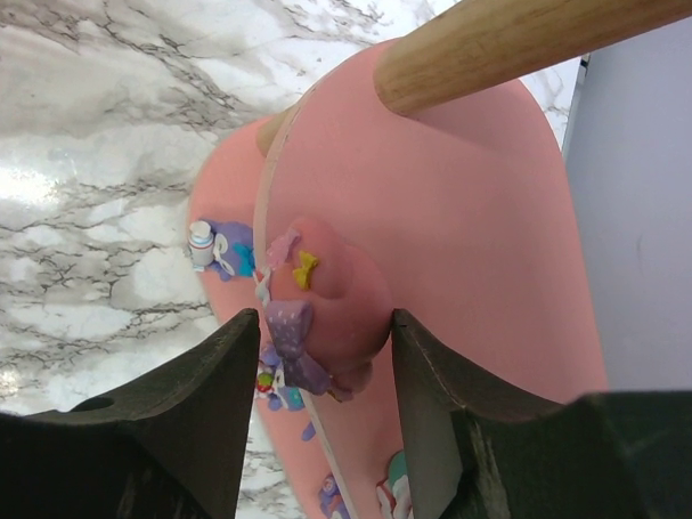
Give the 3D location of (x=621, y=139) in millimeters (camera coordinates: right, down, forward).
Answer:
(319, -138, 515)

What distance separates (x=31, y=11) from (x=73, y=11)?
0.081 feet

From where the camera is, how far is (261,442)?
387mm

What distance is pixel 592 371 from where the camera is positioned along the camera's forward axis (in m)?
0.269

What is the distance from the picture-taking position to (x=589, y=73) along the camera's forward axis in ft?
1.848

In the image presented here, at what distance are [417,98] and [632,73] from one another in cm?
48.9

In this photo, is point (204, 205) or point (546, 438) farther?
point (204, 205)

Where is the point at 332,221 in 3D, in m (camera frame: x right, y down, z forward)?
(-0.006, -0.016, 0.186)

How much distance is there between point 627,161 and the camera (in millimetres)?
505

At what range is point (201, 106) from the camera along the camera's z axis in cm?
34.4

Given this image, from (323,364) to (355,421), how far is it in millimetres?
63

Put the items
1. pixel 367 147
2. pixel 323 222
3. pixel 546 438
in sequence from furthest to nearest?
pixel 367 147 → pixel 323 222 → pixel 546 438

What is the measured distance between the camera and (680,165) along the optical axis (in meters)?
0.459

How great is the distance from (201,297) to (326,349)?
234mm

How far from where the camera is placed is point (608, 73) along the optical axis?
54.3 centimetres

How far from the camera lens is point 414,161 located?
0.202 meters

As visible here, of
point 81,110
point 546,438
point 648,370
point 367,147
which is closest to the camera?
point 546,438

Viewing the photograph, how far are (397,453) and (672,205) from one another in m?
0.424

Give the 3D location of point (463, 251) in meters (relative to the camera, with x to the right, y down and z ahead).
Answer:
(0.057, -0.004, 0.218)

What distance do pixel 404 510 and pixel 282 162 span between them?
0.163m

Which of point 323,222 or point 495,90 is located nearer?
point 323,222

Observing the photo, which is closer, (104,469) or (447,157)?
(104,469)

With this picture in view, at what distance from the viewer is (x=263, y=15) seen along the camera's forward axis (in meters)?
0.360
